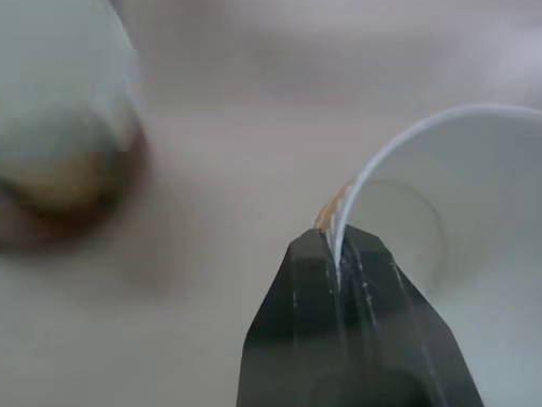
From the viewpoint of this photo, the surface at (352, 268) is 2.8 inches away.
The surface at (308, 269) lies at roughly 2.8 inches from the camera.
Relative to the camera, the surface at (428, 252) sits at a depth of 5.8 inches.
The z-distance from the camera to the surface at (304, 291) is 2.6 inches.
Straight-line distance, the surface at (304, 291) to the surface at (281, 280): 0.2 inches.
By my estimate, the surface at (450, 277) is 5.7 inches from the camera.
The direct distance between the surface at (308, 269) and the surface at (352, 268) works out to 0.3 inches.
